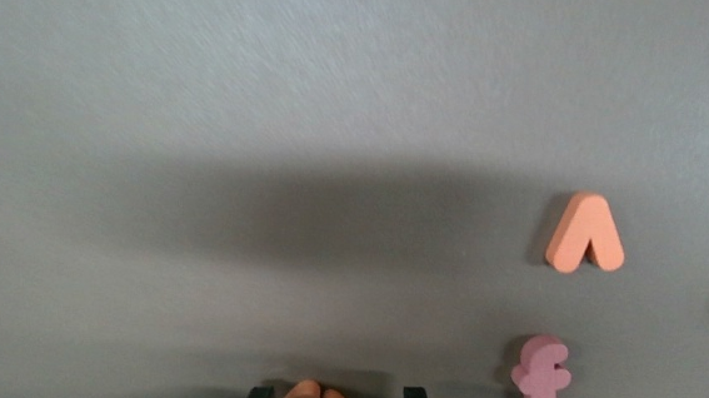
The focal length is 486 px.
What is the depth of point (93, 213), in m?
0.14
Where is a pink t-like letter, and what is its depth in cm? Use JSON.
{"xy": [541, 381], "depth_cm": 15.7}
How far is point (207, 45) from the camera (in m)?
0.14
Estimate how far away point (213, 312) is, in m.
0.15
